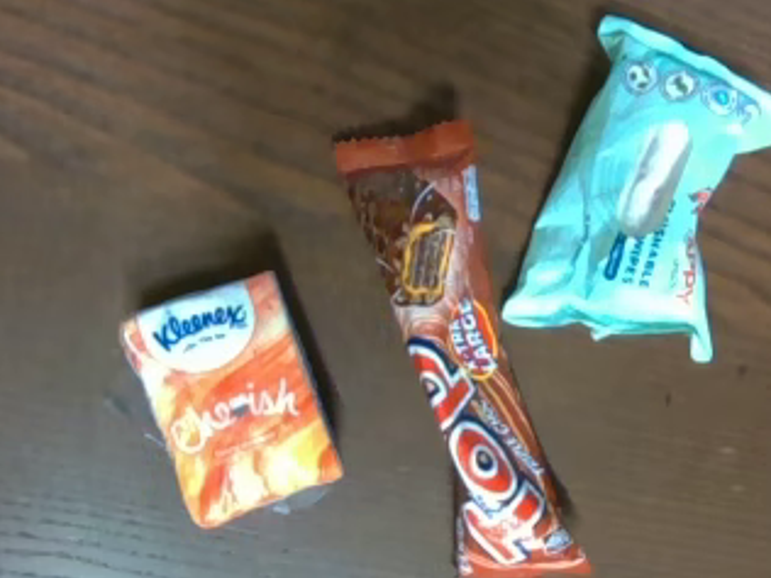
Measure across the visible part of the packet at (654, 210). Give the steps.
Real span ≈ 10.9 cm
Edge pixels: (613, 334), (707, 57)
Span in the image = √((707 - 613)² + (334 - 57)²) = 293 px
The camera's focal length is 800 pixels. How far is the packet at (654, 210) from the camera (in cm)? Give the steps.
Depth = focal length × real span / span in the image = 800 × 10.9 / 293 = 29.8 cm
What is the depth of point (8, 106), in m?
0.262
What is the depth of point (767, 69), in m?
0.338
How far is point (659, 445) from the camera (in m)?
0.337
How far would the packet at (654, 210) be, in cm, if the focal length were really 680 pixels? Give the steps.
Depth = focal length × real span / span in the image = 680 × 10.9 / 293 = 25.3 cm
